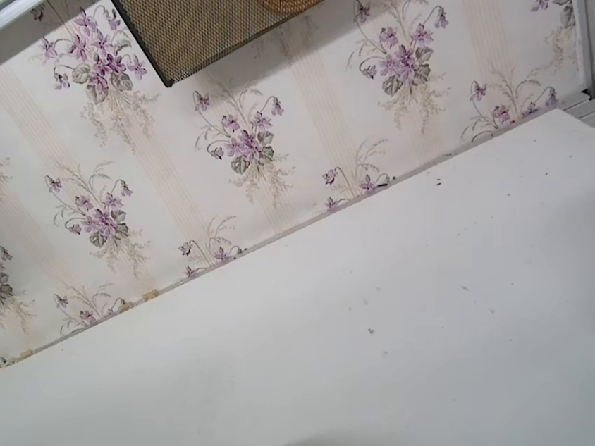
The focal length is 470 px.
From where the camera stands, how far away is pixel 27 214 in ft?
2.104

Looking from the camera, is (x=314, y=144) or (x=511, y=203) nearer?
(x=511, y=203)

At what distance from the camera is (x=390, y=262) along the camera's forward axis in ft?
1.701

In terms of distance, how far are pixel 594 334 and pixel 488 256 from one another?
0.117 metres

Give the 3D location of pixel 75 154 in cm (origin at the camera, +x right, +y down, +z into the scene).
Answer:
(-30.1, -8.6, 61.5)

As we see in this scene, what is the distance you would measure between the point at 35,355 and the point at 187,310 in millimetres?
280

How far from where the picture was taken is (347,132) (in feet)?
2.131

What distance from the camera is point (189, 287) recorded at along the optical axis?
64.7 cm

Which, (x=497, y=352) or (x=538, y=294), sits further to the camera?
(x=538, y=294)

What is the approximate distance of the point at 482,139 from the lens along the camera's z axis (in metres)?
0.675

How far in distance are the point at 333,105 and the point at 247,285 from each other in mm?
246

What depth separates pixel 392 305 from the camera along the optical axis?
471 millimetres

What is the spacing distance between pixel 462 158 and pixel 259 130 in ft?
0.841

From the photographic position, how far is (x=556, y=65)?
644 millimetres

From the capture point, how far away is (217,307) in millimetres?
587

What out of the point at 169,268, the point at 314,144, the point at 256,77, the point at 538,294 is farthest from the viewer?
the point at 169,268

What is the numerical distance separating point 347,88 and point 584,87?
0.306 metres

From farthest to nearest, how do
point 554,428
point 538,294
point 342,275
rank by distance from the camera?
point 342,275
point 538,294
point 554,428

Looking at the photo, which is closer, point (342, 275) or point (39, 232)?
point (342, 275)

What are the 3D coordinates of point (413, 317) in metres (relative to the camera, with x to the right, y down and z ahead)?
(0.105, 0.082, 0.449)

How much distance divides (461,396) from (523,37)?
0.446 meters

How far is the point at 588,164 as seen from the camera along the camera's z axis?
1.688 feet

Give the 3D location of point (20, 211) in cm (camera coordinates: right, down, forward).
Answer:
(-39.6, -1.5, 63.9)
